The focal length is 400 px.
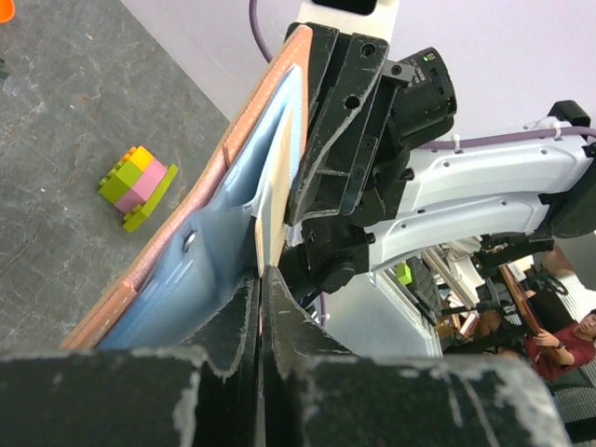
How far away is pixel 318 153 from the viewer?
0.201 meters

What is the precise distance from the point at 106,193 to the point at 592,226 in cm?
51.4

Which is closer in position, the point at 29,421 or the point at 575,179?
the point at 29,421

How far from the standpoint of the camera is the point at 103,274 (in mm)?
337

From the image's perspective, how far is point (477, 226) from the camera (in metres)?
0.460

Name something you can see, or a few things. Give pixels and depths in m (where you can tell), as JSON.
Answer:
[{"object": "thin tan credit card", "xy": [270, 209]}, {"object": "small multicoloured brick", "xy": [142, 185], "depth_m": 0.383}]

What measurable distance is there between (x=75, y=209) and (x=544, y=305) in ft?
11.682

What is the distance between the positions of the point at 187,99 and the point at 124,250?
1.073ft

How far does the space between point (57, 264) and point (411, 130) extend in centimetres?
30.1

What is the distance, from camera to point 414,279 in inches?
39.88

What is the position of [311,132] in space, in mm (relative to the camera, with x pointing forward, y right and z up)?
(210, 6, 47)

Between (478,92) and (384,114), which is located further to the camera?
(478,92)

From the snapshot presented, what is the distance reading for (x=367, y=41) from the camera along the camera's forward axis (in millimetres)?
224

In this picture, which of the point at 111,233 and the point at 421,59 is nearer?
the point at 421,59

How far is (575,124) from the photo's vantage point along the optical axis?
416mm

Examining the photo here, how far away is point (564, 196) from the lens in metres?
0.432

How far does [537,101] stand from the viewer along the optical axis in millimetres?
683

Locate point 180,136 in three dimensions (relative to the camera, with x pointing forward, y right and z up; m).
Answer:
(0.542, -0.163, 0.120)
